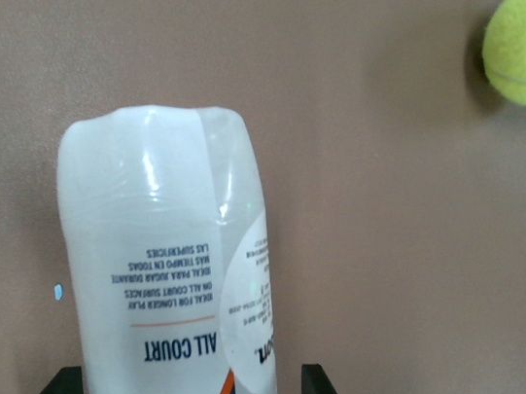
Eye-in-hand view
- The can is the target. How far do I shift sideways and vertically to align (cm)? Round it. Answer in JSON. Count left and up as positive.
- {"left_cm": 0, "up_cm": 5}
